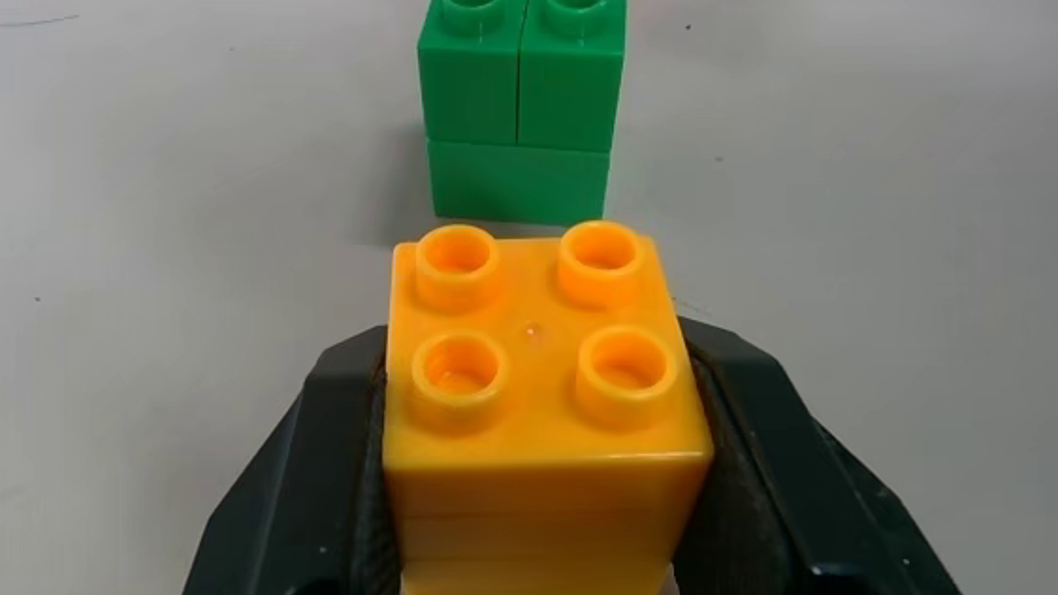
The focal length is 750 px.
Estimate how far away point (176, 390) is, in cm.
10.6
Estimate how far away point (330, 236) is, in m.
0.125
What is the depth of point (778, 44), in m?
0.151
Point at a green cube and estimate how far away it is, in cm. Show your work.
Position in the image: (469, 36)
Endpoints: (423, 28), (521, 37)
Apparent size = sqrt((521 - 423)^2 + (37 - 28)^2) = 98 px
True size ≈ 1.4 cm
Depth = focal length * true size / apparent size = 750 * 1.4 / 98 = 10.7 cm
